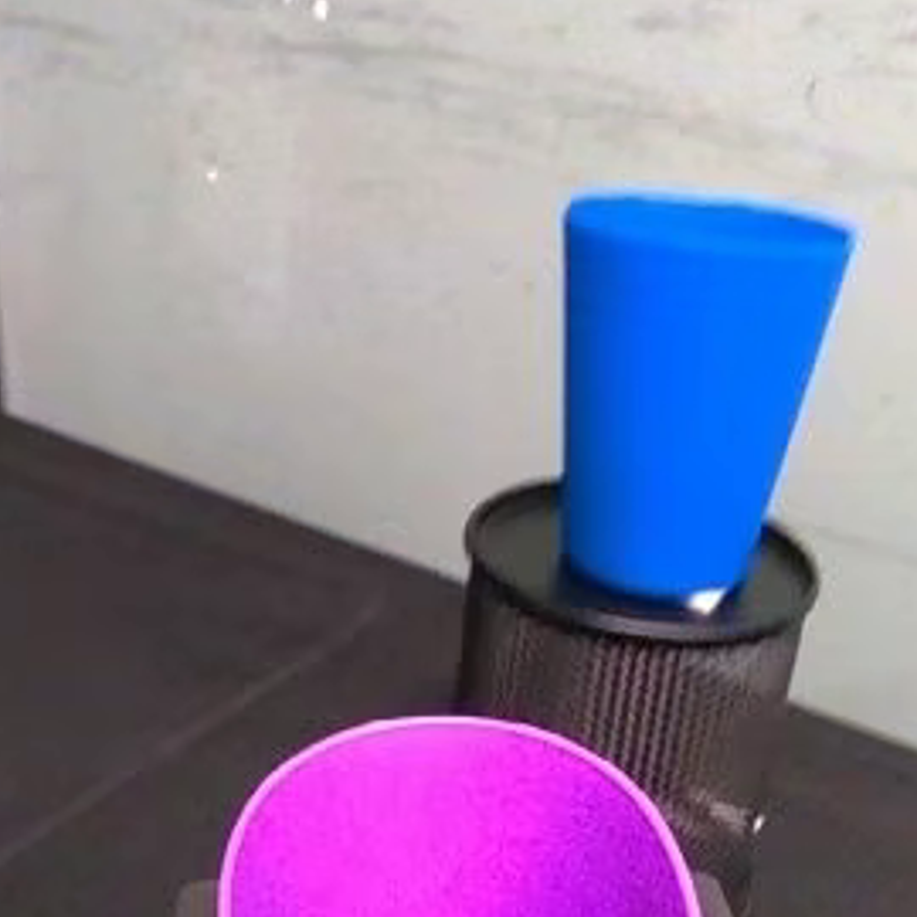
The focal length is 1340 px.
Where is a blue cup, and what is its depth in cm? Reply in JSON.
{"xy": [697, 297], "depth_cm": 27.1}
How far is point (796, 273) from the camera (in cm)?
26.9
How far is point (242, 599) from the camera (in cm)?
49.6
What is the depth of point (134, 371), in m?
1.011
